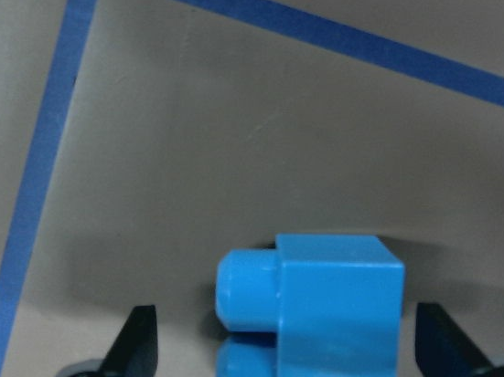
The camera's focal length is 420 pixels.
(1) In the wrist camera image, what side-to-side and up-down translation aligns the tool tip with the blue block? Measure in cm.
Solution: right 0.9cm and up 2.1cm
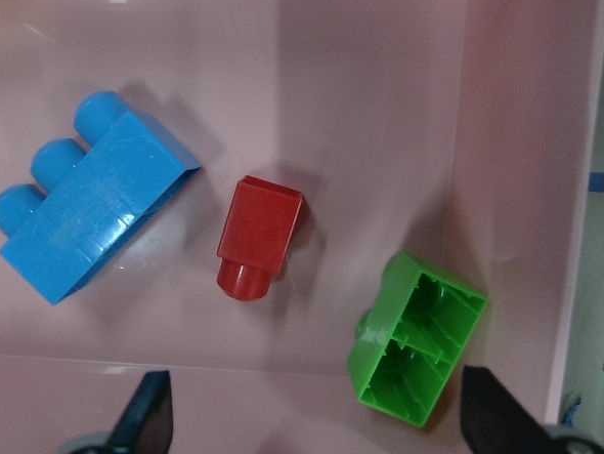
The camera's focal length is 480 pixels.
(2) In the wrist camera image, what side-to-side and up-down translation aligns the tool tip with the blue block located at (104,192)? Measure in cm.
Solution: left 9.2cm and up 5.8cm
